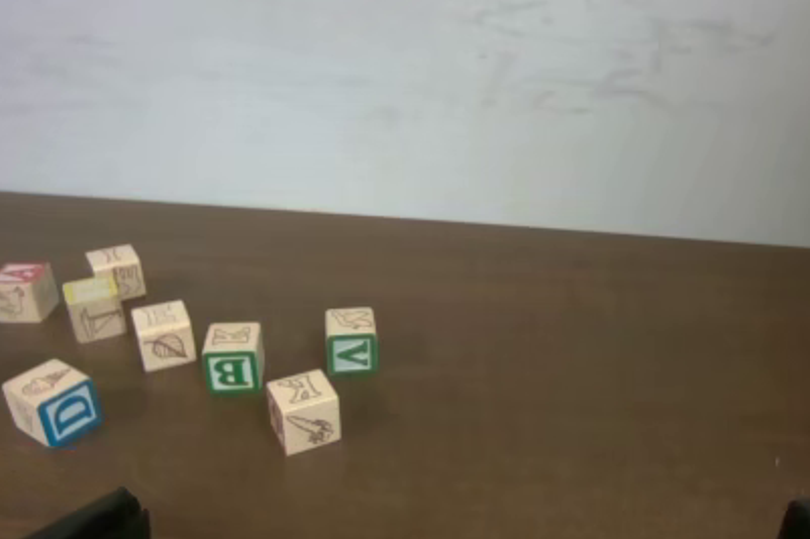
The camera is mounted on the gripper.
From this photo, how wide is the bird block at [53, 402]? 44 millimetres.
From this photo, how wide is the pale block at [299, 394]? 35 millimetres.
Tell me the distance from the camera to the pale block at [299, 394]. 343 millimetres.
